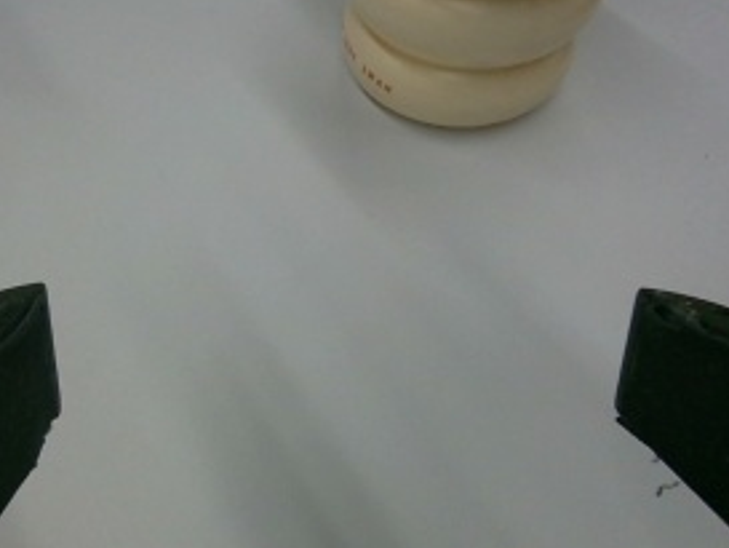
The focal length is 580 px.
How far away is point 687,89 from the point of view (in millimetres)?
284

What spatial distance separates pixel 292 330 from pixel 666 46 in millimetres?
231

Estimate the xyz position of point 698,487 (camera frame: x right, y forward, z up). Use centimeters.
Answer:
(4.6, 8.7, -3.0)

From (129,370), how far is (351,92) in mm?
160

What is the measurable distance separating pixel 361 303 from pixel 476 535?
8.5 cm

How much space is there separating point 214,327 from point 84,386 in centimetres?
5.1

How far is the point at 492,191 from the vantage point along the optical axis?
9.80 inches

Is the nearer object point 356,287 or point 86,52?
point 356,287

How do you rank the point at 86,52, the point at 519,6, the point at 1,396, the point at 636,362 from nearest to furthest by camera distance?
the point at 1,396
the point at 636,362
the point at 519,6
the point at 86,52

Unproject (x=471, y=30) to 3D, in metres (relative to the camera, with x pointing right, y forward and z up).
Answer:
(0.037, 0.213, 0.087)

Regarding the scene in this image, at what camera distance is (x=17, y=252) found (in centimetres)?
21.8

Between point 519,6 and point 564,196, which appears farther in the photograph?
point 564,196

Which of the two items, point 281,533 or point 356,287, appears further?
point 356,287

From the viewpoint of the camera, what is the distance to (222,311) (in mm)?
213

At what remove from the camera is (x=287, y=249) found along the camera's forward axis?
22.8cm

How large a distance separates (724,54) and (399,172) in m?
0.173

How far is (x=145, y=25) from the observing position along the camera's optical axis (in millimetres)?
287

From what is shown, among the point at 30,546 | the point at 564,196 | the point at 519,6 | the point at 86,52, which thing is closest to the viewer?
the point at 30,546

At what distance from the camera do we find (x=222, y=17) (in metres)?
0.294

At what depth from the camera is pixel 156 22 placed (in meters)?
0.289

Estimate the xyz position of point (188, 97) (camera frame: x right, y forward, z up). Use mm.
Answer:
(-83, 265, 83)

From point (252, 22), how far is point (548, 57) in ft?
0.482

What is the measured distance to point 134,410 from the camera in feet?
0.628
